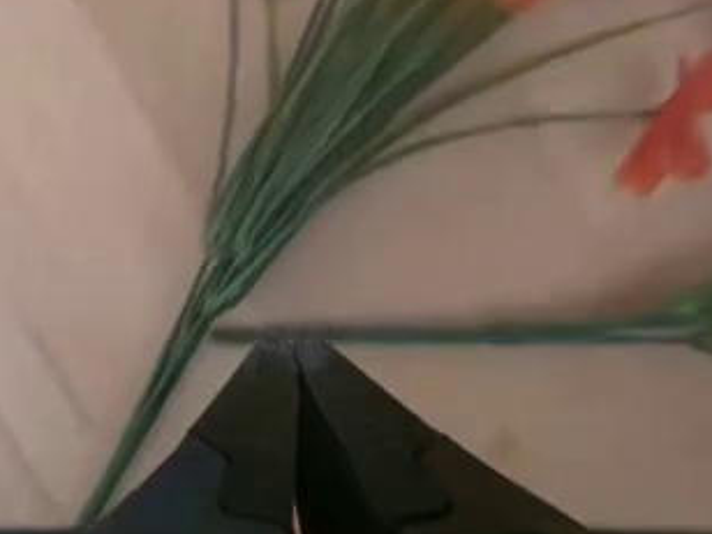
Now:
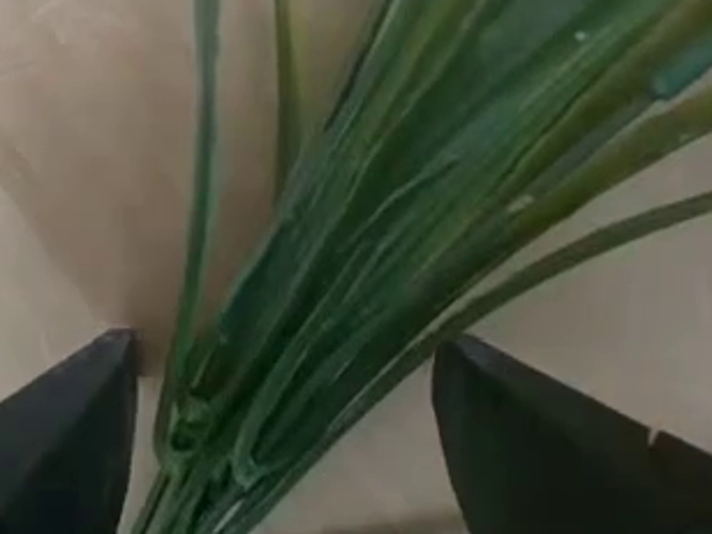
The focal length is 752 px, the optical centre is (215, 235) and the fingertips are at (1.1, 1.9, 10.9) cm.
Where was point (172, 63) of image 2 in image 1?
[217, 60]
